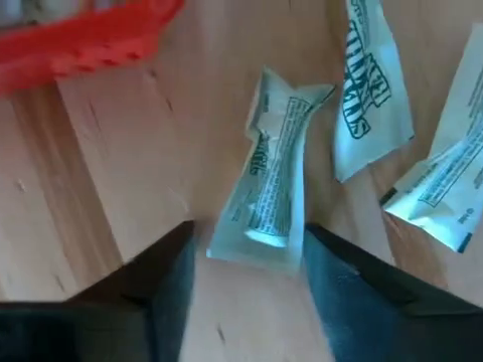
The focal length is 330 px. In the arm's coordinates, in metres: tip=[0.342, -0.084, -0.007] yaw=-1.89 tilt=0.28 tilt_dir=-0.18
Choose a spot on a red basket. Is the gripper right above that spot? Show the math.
Red basket: pixel (94, 30)
Where the gripper would land: (255, 240)
Offset right in the picture ≈ -0.038 m
Offset up in the picture ≈ 0.057 m
Picture right, in the arm's axes = (cos(yaw), sin(yaw)) = (cos(-1.89), sin(-1.89)) = (-0.314, -0.949)
Picture up, in the arm's axes = (-sin(yaw), cos(yaw)) = (0.949, -0.314)
Move = offset right × picture right + offset up × picture up = -0.038 × (-0.314, -0.949) + 0.057 × (0.949, -0.314) = (0.066, 0.018) m
Target = tip + move = (0.342, -0.084) + (0.066, 0.018) = (0.408, -0.066) m
Length of the move = √(0.066² + 0.018²) = 0.068 m
Lined up (within 0.02 m)? 0.068 ≥ 0.02, so no
